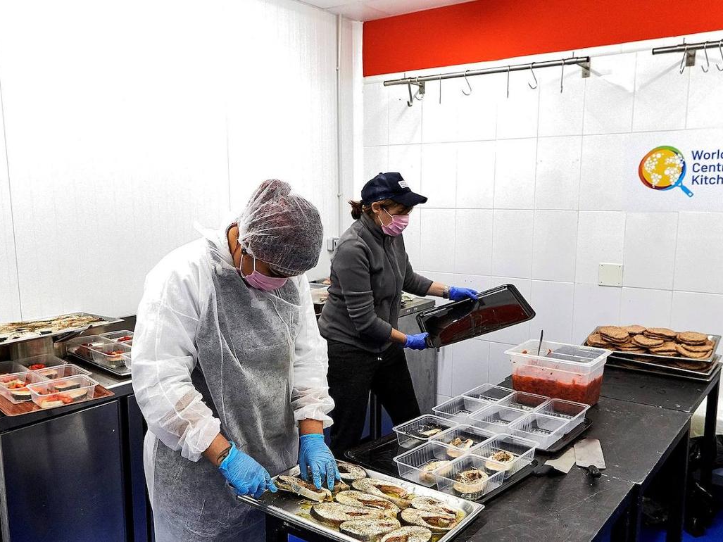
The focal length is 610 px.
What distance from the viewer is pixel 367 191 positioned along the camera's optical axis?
2644 millimetres

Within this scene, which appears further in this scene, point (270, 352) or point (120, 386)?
point (120, 386)

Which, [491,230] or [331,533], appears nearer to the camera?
[331,533]

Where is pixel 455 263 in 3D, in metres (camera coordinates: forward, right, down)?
(3.91, 0.60, -0.05)

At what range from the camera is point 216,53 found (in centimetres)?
332

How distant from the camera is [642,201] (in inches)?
128

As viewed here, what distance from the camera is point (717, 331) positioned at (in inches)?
123

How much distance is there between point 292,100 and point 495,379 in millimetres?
2170

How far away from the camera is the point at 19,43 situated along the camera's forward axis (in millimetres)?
2508

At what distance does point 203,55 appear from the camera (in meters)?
3.26

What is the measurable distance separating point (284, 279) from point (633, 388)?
1.64m

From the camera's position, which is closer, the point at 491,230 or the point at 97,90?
the point at 97,90

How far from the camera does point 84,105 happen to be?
109 inches

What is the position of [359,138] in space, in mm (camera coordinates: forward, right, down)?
(4266, -15, -927)

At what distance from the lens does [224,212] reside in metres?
3.44

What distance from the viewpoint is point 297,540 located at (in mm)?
2780

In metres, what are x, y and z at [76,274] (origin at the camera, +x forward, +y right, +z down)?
(2.78, -1.30, 0.02)

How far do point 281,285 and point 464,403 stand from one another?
871mm

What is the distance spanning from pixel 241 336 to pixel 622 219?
2.46 metres

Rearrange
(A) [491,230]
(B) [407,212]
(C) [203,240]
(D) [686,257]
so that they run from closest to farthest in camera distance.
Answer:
1. (C) [203,240]
2. (B) [407,212]
3. (D) [686,257]
4. (A) [491,230]

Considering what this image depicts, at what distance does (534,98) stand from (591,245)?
901mm

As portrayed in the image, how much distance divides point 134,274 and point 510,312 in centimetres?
183

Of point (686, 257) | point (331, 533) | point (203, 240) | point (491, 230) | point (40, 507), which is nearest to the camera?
point (331, 533)
